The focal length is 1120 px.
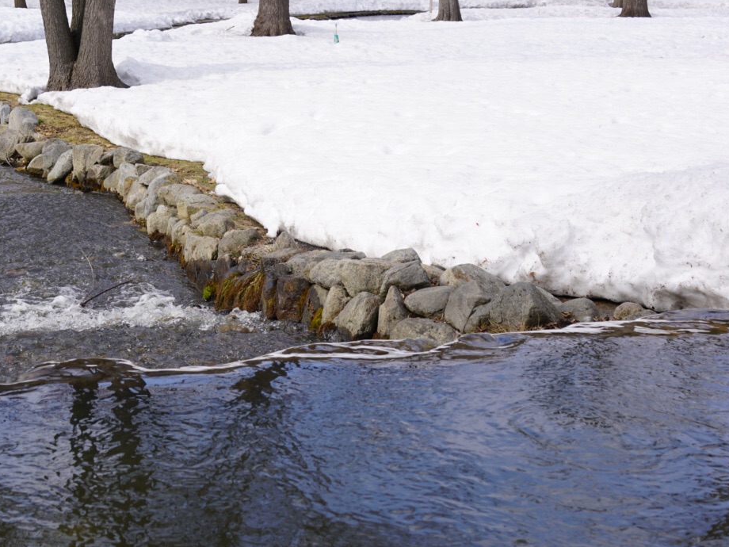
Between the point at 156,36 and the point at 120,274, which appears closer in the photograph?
the point at 120,274

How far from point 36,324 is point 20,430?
7.83 ft

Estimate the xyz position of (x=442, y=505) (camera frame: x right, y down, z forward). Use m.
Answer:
(0.32, 0.95, 4.68)

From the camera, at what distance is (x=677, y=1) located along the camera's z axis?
37.4 meters

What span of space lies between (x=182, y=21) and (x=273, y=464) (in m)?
27.1

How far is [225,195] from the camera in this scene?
10.6m

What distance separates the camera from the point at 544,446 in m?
5.26

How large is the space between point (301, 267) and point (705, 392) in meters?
3.27

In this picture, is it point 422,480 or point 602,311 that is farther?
point 602,311

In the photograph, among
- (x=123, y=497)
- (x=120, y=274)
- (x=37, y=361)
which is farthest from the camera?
(x=120, y=274)

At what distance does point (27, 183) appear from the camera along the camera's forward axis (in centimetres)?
1231

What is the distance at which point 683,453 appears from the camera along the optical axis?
5158 mm

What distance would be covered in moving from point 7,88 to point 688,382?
13.4 metres

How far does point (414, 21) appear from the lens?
27796 mm

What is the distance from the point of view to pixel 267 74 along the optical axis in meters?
15.5

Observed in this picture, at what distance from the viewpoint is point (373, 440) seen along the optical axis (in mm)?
5354

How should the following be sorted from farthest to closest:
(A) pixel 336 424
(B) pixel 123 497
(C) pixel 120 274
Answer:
1. (C) pixel 120 274
2. (A) pixel 336 424
3. (B) pixel 123 497

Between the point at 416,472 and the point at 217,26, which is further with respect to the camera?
the point at 217,26

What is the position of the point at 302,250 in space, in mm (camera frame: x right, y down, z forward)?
(-493, -185, 8807)

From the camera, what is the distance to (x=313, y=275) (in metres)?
8.06

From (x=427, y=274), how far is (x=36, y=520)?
3.93 m

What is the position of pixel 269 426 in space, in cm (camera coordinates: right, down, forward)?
(-47, 75, 555)

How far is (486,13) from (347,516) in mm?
29981
